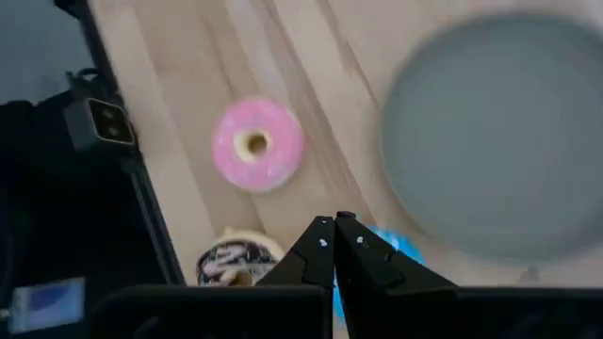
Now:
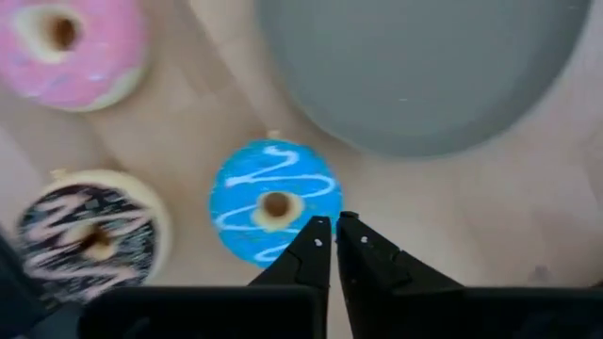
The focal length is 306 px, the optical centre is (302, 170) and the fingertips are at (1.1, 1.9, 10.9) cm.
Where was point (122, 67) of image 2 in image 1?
[286, 166]
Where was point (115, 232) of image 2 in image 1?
[255, 276]
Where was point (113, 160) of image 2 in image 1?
[260, 227]
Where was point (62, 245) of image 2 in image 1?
[220, 280]
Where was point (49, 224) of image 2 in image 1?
[218, 263]
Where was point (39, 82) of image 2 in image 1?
[237, 173]
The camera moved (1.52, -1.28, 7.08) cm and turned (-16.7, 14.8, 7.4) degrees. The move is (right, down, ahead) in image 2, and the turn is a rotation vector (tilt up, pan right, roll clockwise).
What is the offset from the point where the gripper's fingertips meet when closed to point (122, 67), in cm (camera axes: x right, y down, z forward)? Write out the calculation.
In image 1: (286, 166)
Lens distortion: small
Without the rotation = (286, 166) rotated by (16.7, -14.8, -7.4) degrees = (194, 79)
Parallax in x = 194 - 122 = 72 px
Pixels from centre = 194 - 302 = -108 px
Depth = (focal length × move right - pixels from centre × move ahead) / parallax = (306 × 1.52 - (-108) × 7.08) / 72 = (465.12 - (-764.64)) / 72 = 1229.76 / 72 = 17.1 cm
Right of the camera ≈ -10.2 cm
Down from the camera ≈ -5.9 cm
Offset = (right, down, depth) - fingertips = (-10.2, -5.9, 17.1) - (1.1, 1.9, 10.9) = (-11.3, -7.8, 6.2) cm
Is that point where the fingertips would close? no
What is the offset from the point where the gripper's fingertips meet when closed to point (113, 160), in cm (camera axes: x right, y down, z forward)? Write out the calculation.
In image 1: (260, 227)
Lens distortion: small
Without the rotation = (260, 227) rotated by (16.7, -14.8, -7.4) degrees = (178, 148)
Parallax in x = 178 - 113 = 65 px
Pixels from centre = 178 - 302 = -124 px
Depth = (focal length × move right - pixels from centre × move ahead) / parallax = (306 × 1.52 - (-124) × 7.08) / 65 = (465.12 - (-877.92)) / 65 = 1343.04 / 65 = 20.7 cm
Right of the camera ≈ -13.0 cm
Down from the camera ≈ -0.7 cm
Offset = (right, down, depth) - fingertips = (-13.0, -0.7, 20.7) - (1.1, 1.9, 10.9) = (-14.1, -2.6, 9.8) cm
Is that point where the fingertips would close? no
